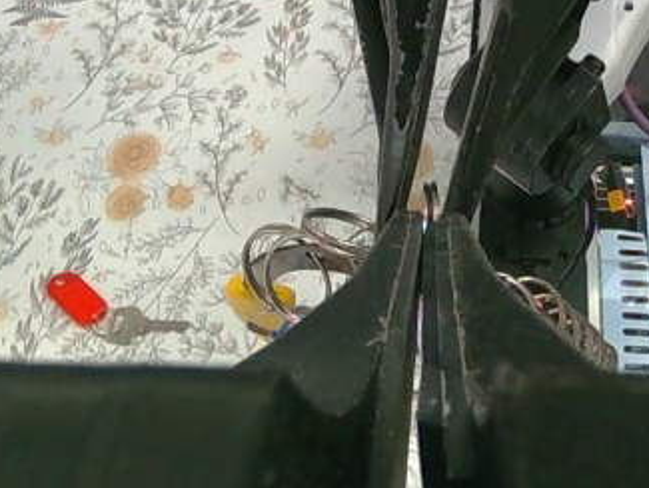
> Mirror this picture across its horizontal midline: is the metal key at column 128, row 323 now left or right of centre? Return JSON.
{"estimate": "left"}
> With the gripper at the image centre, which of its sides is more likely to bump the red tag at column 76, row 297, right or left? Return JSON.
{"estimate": "left"}
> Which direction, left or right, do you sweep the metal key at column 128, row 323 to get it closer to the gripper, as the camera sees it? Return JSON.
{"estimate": "right"}
